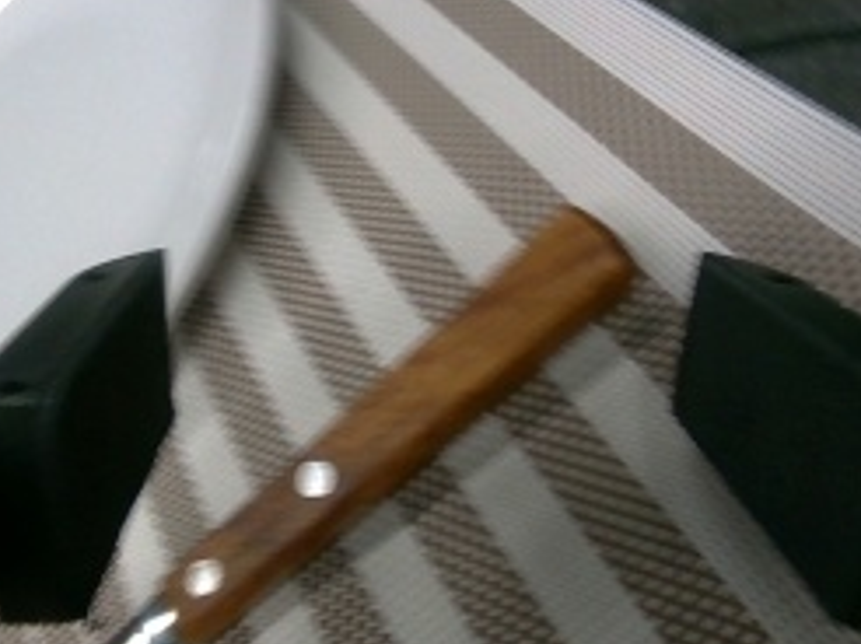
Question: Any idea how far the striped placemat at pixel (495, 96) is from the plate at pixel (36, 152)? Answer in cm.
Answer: ~14.4 cm.

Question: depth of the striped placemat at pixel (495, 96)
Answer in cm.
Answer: ~15.7 cm.

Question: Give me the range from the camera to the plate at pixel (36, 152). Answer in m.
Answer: ~0.229 m.

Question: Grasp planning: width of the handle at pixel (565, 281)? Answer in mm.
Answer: ~14 mm.

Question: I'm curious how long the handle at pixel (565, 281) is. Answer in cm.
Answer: ~10.0 cm.

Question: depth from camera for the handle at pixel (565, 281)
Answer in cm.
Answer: ~12.1 cm.

